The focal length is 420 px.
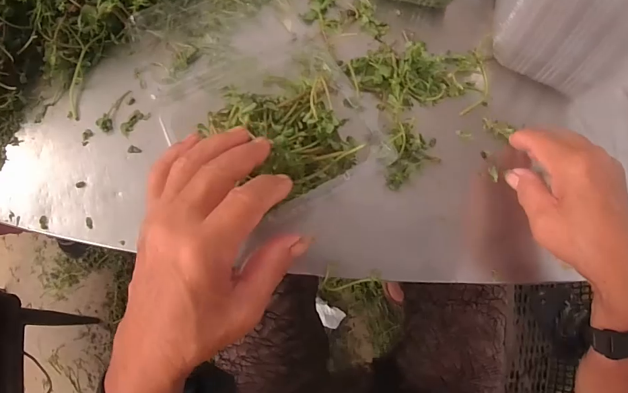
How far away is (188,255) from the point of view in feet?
0.620

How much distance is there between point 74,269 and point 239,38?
914mm

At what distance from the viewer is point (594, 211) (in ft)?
0.690

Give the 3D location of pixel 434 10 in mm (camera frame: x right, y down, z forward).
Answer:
(114, -181, 361)

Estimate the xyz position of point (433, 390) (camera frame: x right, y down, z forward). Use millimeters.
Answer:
(128, 226, 425)

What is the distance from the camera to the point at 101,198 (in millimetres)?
291

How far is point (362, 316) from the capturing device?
0.979 meters

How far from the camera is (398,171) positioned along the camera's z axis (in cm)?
30.3

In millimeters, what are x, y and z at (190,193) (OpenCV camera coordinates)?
(-65, -1, 211)

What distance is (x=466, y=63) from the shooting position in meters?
0.337

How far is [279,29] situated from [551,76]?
24.7 centimetres

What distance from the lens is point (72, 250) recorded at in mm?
819

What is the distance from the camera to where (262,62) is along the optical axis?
330mm

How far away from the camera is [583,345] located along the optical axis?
0.246m

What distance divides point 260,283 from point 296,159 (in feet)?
0.282
